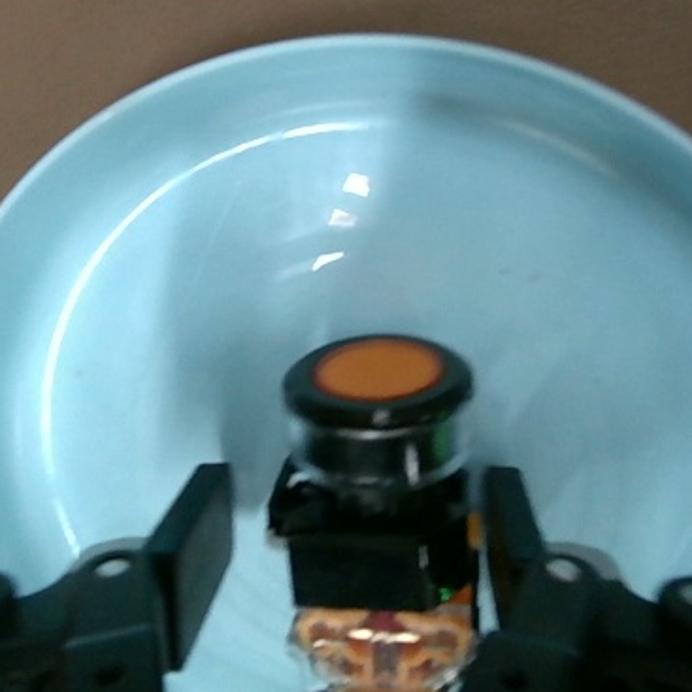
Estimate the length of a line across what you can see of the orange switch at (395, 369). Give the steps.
Physical size ≈ 2.4 cm
Edges: (313, 369), (445, 369)
Size in the image = 445 - 313 = 132 px
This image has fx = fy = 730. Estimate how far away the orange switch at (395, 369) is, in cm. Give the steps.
Distance = focal length × physical size / size in the image = 730 × 2.4 / 132 = 13.3 cm
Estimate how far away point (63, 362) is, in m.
0.152
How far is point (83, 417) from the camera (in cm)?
15.5
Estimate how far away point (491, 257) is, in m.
0.138
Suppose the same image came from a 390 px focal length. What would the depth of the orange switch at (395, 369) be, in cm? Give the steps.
Distance = focal length × physical size / size in the image = 390 × 2.4 / 132 = 7.1 cm
